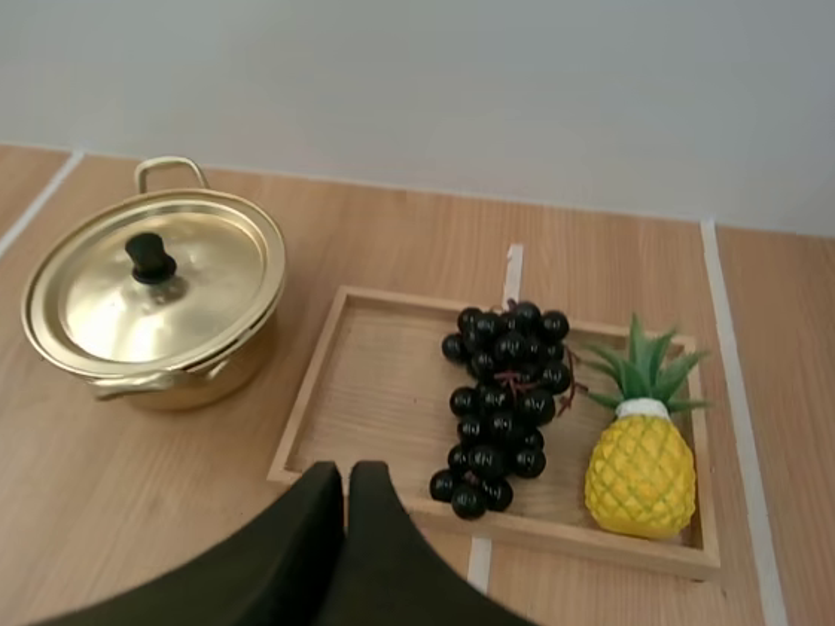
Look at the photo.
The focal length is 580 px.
The horizontal direction the pot near [158, 302] must move in the image to reach the tray near [366, 399] is right.
In image terms, the vertical direction the pot near [158, 302] must move to reach the tray near [366, 399] is down.
